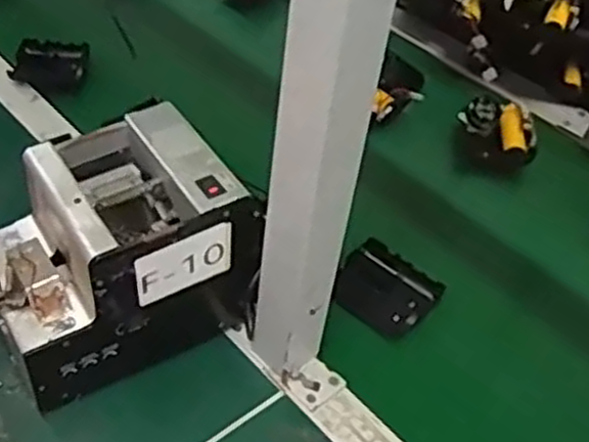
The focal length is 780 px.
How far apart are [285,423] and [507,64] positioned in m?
0.497

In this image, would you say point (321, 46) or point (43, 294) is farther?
point (43, 294)

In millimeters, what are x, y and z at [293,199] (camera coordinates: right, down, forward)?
(-1, -13, 479)

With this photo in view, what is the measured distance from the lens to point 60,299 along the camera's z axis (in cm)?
53.3

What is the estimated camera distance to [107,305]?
0.518 m

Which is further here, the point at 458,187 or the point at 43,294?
the point at 458,187

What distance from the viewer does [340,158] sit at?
456mm

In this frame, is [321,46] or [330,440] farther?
[330,440]

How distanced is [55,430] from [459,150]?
48.6cm

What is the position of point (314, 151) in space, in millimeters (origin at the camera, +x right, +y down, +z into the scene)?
(10, -39, 449)

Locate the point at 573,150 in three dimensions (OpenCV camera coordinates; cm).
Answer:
(27.6, -6.9, 84.1)

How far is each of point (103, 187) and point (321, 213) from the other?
0.175 m

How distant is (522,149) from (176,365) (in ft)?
1.318

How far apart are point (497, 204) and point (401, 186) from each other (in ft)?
0.311

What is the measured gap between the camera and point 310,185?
0.466m

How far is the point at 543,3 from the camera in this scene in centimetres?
86.8

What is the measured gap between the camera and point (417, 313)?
2.154ft

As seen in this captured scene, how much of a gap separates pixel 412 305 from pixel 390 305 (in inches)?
0.72

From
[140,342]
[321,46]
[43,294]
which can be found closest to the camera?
[321,46]

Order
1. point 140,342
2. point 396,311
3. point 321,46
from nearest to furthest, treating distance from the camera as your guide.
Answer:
point 321,46
point 140,342
point 396,311

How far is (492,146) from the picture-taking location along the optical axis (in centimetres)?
81.1

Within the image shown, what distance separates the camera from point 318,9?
1.289 feet

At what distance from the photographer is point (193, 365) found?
606 mm
